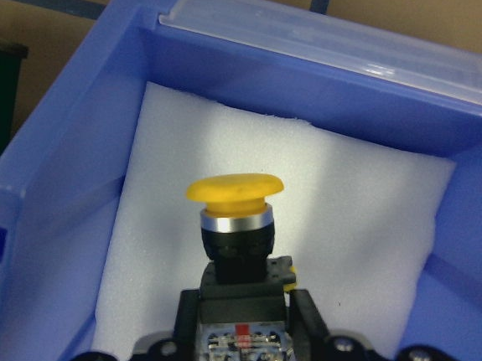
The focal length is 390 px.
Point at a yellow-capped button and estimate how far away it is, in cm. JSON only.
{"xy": [233, 195], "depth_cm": 14.9}
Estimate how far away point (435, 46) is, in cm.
18.7
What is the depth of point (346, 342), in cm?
11.2
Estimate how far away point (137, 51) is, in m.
0.173
